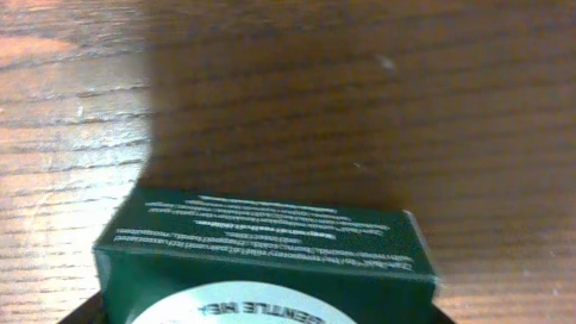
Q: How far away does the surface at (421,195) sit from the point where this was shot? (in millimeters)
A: 89 mm.
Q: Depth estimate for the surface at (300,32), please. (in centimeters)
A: 7.5 cm.
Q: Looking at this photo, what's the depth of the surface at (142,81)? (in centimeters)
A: 7.8 cm.
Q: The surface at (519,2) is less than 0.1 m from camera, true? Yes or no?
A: Yes.
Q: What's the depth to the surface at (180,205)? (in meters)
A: 0.082 m.
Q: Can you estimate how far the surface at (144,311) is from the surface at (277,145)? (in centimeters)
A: 4.2 cm.
